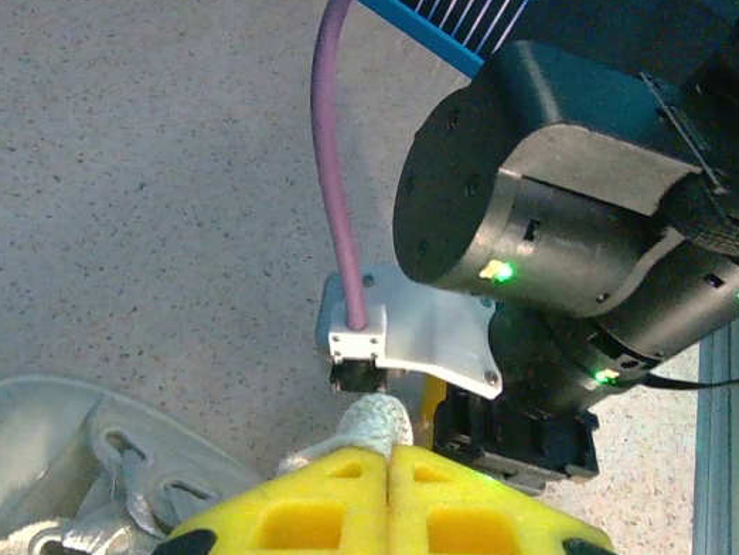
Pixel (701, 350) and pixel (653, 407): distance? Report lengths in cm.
11.0 cm
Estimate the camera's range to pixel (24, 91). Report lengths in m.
0.358 m
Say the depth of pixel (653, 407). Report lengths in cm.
41.1 cm
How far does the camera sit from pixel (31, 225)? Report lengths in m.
0.304 m
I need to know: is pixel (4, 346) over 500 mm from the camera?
no
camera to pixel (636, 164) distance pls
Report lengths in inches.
5.2 in
